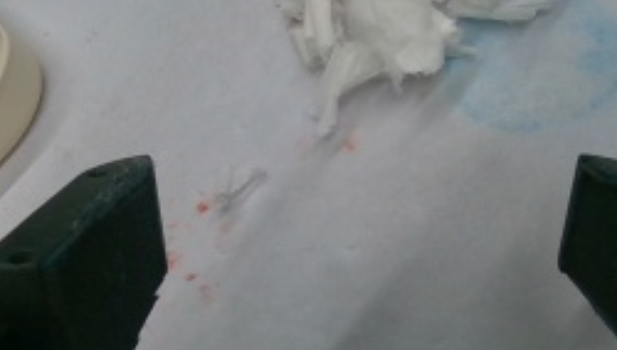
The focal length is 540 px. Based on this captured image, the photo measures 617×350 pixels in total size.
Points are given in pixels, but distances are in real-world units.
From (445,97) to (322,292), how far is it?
6.1 centimetres

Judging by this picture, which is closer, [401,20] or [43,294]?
[43,294]

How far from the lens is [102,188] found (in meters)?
0.090

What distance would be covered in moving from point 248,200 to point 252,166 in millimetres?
11

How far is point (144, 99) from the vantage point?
0.191m

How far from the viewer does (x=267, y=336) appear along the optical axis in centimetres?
12.9

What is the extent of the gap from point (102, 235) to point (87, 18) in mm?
176

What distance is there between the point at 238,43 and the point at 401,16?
0.065 metres

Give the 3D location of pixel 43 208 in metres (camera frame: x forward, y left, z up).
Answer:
(0.085, 0.041, -0.005)

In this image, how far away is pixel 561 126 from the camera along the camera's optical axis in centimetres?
12.6

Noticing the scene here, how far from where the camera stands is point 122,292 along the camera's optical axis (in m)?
0.087

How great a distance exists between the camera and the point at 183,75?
0.189 m

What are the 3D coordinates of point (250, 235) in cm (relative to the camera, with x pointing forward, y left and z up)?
(14.6, 1.6, -1.7)

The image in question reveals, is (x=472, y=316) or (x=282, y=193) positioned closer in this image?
(x=472, y=316)

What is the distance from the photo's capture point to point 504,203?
122 millimetres

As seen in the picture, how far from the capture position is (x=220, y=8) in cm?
19.9

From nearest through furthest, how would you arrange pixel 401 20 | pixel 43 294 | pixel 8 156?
pixel 43 294 → pixel 401 20 → pixel 8 156

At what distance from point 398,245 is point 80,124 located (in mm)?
130

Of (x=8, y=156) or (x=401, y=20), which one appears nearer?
(x=401, y=20)

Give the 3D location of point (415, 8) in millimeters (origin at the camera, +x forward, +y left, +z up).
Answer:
(141, -28, 43)

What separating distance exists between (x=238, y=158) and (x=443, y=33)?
6.7cm

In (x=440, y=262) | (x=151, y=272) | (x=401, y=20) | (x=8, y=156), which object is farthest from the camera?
(x=8, y=156)

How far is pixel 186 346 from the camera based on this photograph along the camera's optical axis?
0.136m
